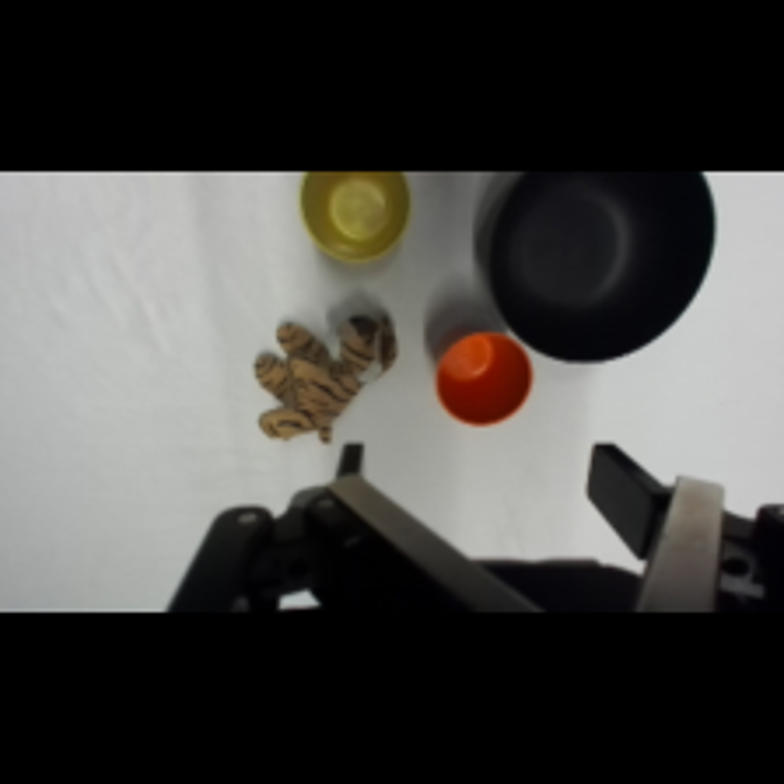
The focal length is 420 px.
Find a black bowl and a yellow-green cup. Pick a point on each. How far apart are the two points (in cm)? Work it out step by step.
Black bowl: pixel (596, 264), depth ~ 38.9 cm
Yellow-green cup: pixel (355, 211), depth ~ 36.8 cm
Offset across the image ~ 22.4 cm
Depth offset = 38.9 - 36.8 = 2.1 cm
Straight-line distance = sqrt(offset across the image**2 + depth offset**2) = sqrt(22.4**2 + 2.1**2) = 22.5 cm
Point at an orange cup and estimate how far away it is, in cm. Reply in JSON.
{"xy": [484, 379], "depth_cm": 41.2}
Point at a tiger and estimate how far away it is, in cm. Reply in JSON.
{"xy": [320, 379], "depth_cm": 35.4}
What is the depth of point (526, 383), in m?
0.353
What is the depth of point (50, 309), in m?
0.390
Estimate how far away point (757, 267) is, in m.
0.398
